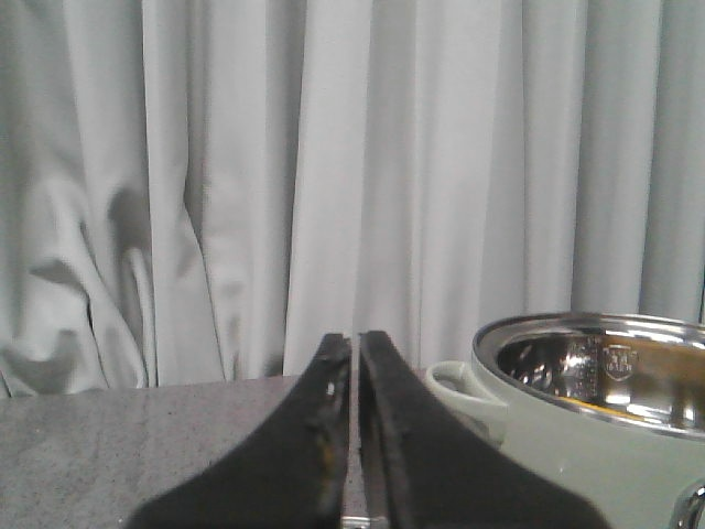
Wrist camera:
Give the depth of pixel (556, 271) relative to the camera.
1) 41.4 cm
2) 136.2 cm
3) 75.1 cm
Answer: 3
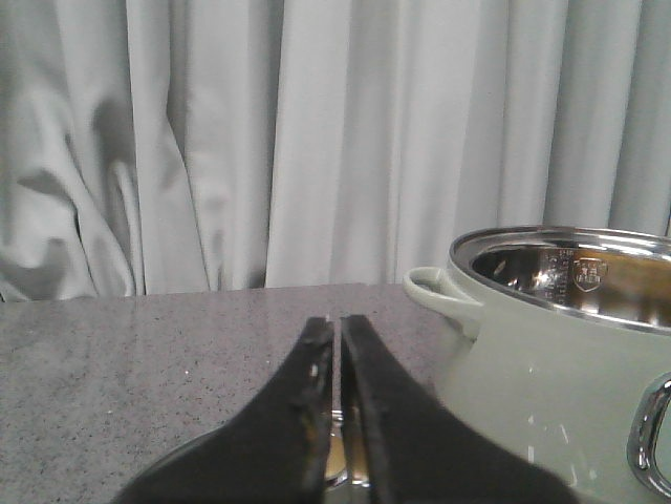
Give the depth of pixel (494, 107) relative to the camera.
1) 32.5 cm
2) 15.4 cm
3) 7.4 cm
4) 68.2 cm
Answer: 4
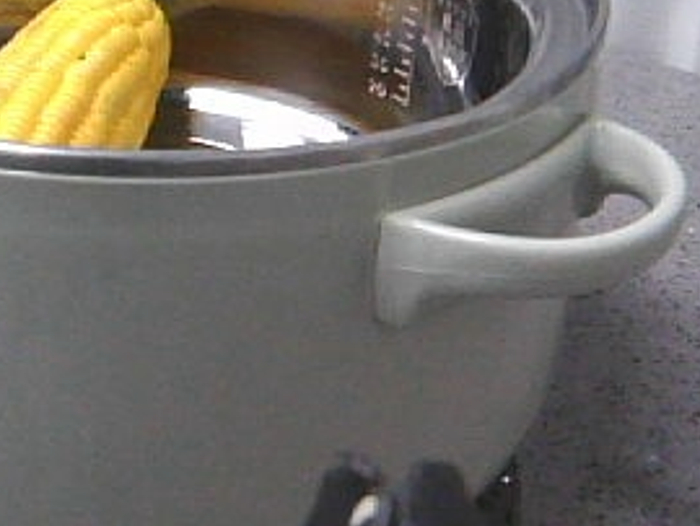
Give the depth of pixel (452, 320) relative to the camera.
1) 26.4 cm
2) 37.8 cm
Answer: 1
